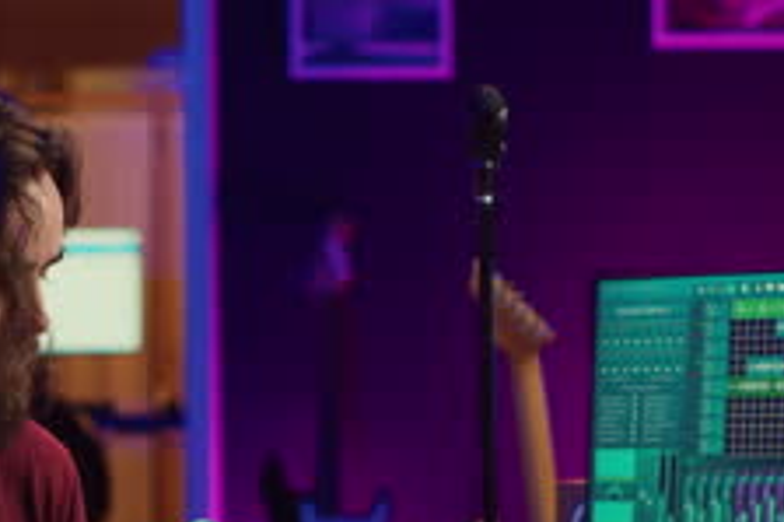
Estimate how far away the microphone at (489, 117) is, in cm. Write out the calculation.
Edge pixels: (491, 84), (492, 159)
Real span across the view: about 8.9 cm
Apparent span = sqrt((492 - 491)^2 + (159 - 84)^2) = 75 px
Focal length: about 2030 px
Depth = focal length * real span / apparent span = 2030 * 8.9 / 75 = 240.9 cm
